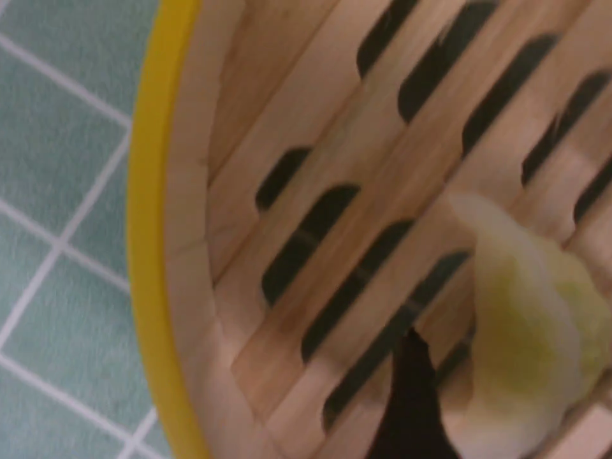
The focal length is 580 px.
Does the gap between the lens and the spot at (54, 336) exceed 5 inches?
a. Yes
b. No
a
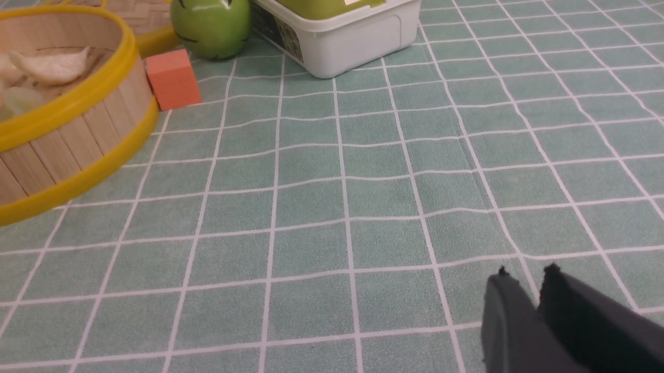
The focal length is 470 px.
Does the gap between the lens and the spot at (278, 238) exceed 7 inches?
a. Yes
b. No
a
